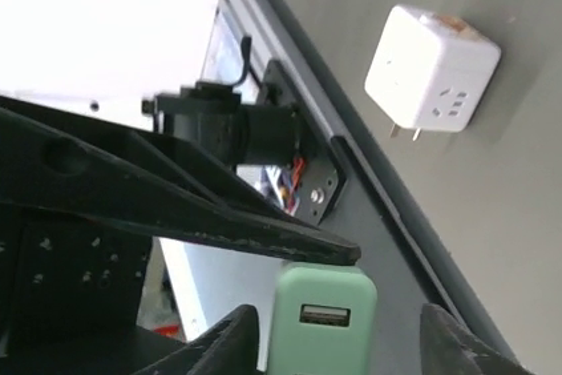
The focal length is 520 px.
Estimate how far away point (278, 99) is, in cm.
56.5
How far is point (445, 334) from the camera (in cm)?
11.6
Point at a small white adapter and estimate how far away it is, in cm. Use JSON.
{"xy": [433, 65], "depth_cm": 29.7}
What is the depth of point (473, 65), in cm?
31.1
